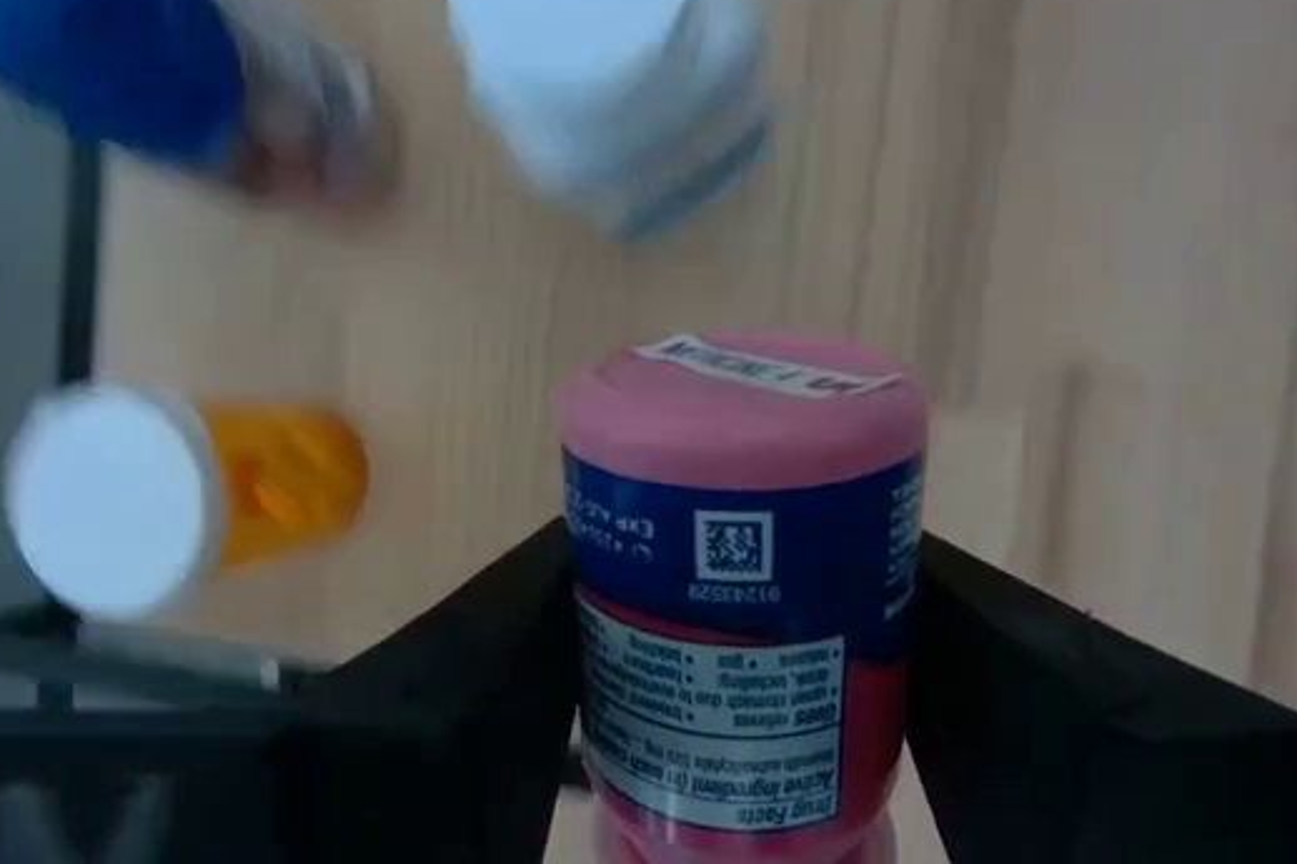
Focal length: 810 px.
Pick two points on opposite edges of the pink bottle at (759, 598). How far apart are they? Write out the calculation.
True span ≈ 3.4 cm
Endpoints: (577, 598), (912, 598)
Apparent span = 912 − 577 = 335 px
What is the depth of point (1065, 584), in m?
0.326
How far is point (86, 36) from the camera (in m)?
0.132
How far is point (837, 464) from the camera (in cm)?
7.1
